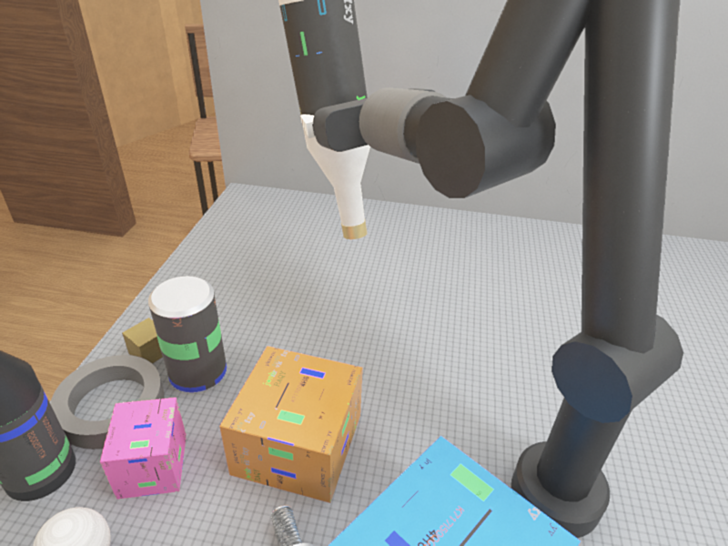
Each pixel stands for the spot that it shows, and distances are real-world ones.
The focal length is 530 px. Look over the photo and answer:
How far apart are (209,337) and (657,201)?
435 millimetres

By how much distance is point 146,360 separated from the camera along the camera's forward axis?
0.611 meters

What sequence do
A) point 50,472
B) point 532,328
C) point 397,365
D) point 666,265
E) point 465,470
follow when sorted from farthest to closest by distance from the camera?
point 666,265 → point 532,328 → point 397,365 → point 50,472 → point 465,470

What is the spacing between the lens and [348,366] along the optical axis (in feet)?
1.778

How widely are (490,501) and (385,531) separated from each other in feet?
0.289

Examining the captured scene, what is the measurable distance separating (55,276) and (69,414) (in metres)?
1.922

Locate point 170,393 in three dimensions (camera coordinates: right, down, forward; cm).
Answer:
(-21.9, 13.6, 60.5)

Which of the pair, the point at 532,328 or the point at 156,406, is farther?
the point at 532,328

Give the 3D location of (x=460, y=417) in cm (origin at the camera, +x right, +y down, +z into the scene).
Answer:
(10.6, 16.0, 59.2)

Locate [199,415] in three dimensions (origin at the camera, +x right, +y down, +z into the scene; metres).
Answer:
(-0.179, 0.155, 0.583)

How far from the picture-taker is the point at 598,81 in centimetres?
31.7

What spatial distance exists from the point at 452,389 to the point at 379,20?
545mm

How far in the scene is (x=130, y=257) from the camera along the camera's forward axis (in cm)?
232.2

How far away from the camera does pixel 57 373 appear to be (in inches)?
70.44

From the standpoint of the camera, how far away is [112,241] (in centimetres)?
241.7

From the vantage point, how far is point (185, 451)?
546 millimetres

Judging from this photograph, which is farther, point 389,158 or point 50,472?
point 389,158

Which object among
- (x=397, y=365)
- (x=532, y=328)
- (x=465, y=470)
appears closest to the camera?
(x=465, y=470)

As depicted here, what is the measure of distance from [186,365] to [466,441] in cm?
31.0

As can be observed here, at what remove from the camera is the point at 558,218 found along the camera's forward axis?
3.059ft

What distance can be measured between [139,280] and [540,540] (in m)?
2.090

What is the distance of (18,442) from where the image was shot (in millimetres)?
455
